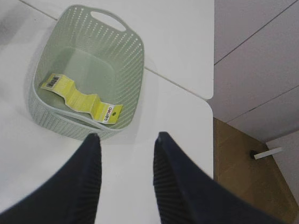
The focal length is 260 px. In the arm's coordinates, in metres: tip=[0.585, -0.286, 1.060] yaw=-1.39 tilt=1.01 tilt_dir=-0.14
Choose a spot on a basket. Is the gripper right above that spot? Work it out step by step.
Basket: pixel (118, 47)
Where the gripper would land: (25, 201)
Gap right in the picture ≈ 0.118 m
Gap up in the picture ≈ 0.268 m
Picture right, in the arm's axes = (cos(yaw), sin(yaw)) = (cos(-1.39), sin(-1.39)) = (0.180, -0.984)
Picture up, in the arm's axes = (-sin(yaw), cos(yaw)) = (0.984, 0.180)
Move = gap right × picture right + gap up × picture up = 0.118 × (0.180, -0.984) + 0.268 × (0.984, 0.180) = (0.285, -0.068) m
Target = tip + move = (0.585, -0.286) + (0.285, -0.068) = (0.870, -0.354) m
Distance to move = √(0.285² + (-0.068)²) = 0.293 m
Lined up (within 0.02 m)? 0.293 ≥ 0.02, so no
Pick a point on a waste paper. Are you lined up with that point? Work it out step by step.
Waste paper: pixel (81, 99)
Where the gripper would land: (25, 201)
Gap right in the picture ≈ 0.064 m
Gap up in the picture ≈ 0.161 m
Picture right, in the arm's axes = (cos(yaw), sin(yaw)) = (cos(-1.39), sin(-1.39)) = (0.180, -0.984)
Picture up, in the arm's axes = (-sin(yaw), cos(yaw)) = (0.984, 0.180)
Move = gap right × picture right + gap up × picture up = 0.064 × (0.180, -0.984) + 0.161 × (0.984, 0.180) = (0.170, -0.034) m
Target = tip + move = (0.585, -0.286) + (0.170, -0.034) = (0.755, -0.320) m
Distance to move = √(0.170² + (-0.034)²) = 0.173 m
Lined up (within 0.02 m)? 0.173 ≥ 0.02, so no
